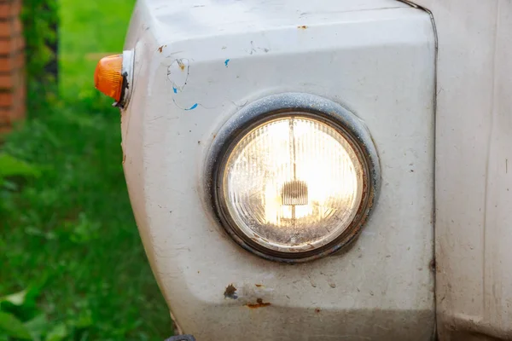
how wide the chrome headlight rim is? I need it in m. No need to be exact.
0.2
width of the headlight housing? I need it in m. No need to be exact.
0.2
What distance separates the headlight housing from the camera? I need it in m. No need to be exact.
1.2
